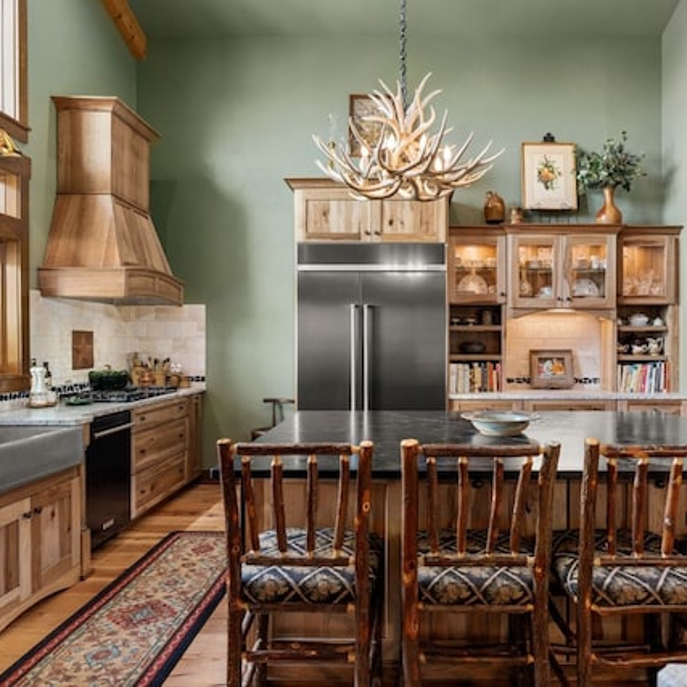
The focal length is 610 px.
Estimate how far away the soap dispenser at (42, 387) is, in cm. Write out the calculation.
Opposite edges: (44, 362), (42, 407)
Real span ≈ 28.1 cm
Span in pixels = sqrt((44 - 42)^2 + (407 - 362)^2) = 45 px
Distance = focal length * real span / span in pixels = 610 * 28.1 / 45 = 380.9 cm
